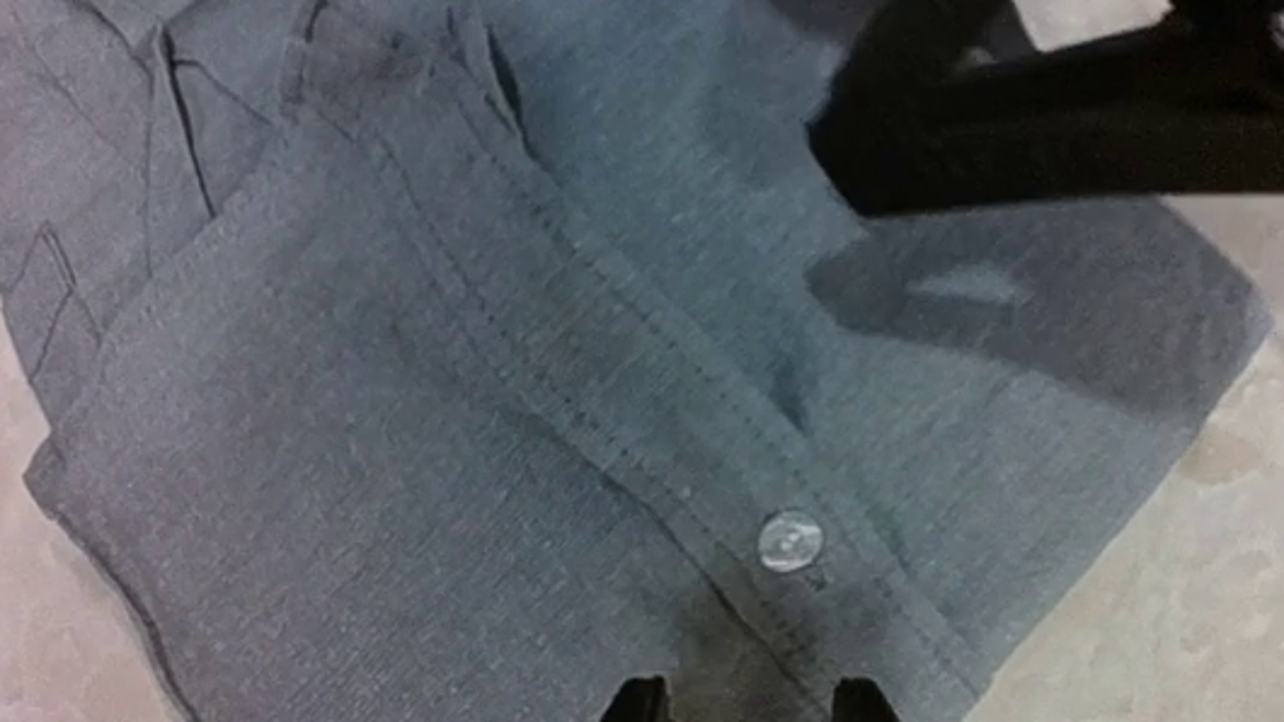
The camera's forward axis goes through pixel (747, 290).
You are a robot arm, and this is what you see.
Operator: Can you work out the 3D position of the small pale button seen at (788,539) relative to the camera? Please use x right, y down, z forward and give the numbers in centimetres.
Robot: (0.8, 4.7, 15.0)
